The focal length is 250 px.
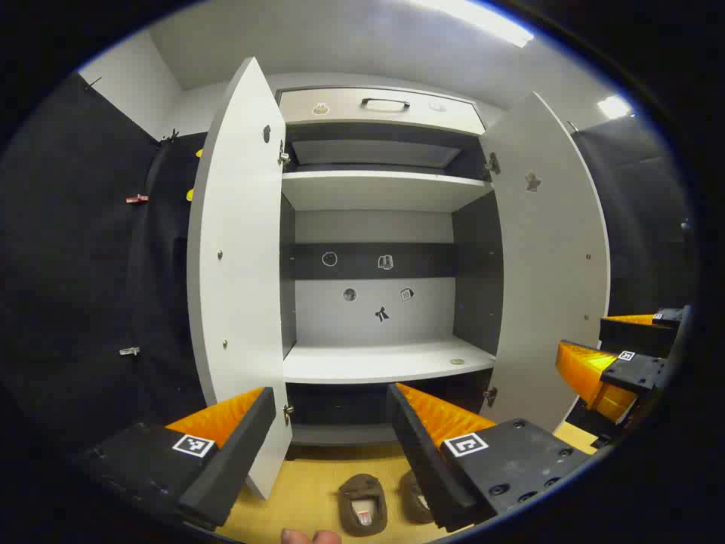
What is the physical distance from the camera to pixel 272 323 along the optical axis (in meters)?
0.371

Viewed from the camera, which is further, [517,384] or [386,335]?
[386,335]

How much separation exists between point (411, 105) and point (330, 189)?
33.9cm

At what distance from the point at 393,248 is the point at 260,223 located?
456 mm

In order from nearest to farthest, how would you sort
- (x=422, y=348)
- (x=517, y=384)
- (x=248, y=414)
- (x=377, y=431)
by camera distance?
(x=248, y=414) → (x=517, y=384) → (x=377, y=431) → (x=422, y=348)

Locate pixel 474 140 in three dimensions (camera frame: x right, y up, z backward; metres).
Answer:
(0.315, 0.395, -0.504)

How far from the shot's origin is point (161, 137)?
2.489 feet

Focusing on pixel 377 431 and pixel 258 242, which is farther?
pixel 377 431

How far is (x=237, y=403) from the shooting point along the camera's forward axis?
0.105 meters

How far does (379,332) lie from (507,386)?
413 millimetres

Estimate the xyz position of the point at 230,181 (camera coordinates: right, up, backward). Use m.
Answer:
(-0.140, 0.113, -0.217)

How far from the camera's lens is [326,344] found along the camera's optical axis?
24.80 inches

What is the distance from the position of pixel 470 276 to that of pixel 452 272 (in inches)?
4.50

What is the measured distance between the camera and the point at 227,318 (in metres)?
0.210

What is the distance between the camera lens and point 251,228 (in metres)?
0.291

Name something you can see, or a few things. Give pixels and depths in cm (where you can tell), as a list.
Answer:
- shoe cabinet (377,363): 49.2 cm
- yellow floor (316,483)

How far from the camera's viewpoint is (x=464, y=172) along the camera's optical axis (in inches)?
23.83

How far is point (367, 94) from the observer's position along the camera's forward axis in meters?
0.455
